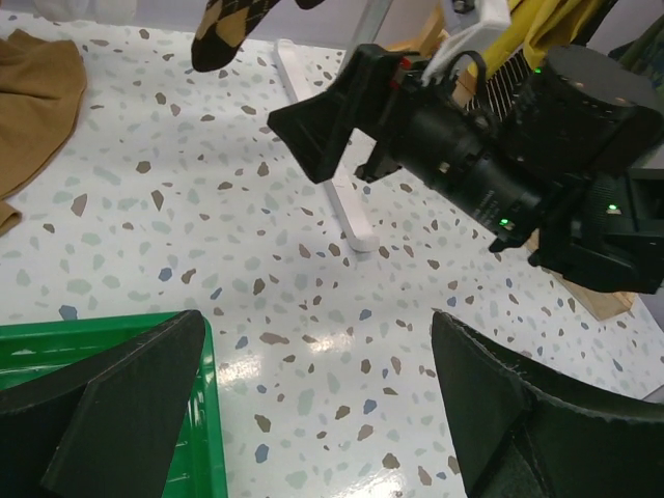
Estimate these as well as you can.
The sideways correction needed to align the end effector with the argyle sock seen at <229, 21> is 0.096m left.
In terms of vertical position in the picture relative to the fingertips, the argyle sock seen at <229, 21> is further up.
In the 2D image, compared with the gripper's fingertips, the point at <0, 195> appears higher.
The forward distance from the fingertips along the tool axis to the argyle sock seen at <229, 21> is 0.351m.
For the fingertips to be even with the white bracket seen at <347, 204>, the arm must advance 0.313m.
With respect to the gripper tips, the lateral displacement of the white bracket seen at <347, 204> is 0.021m right.
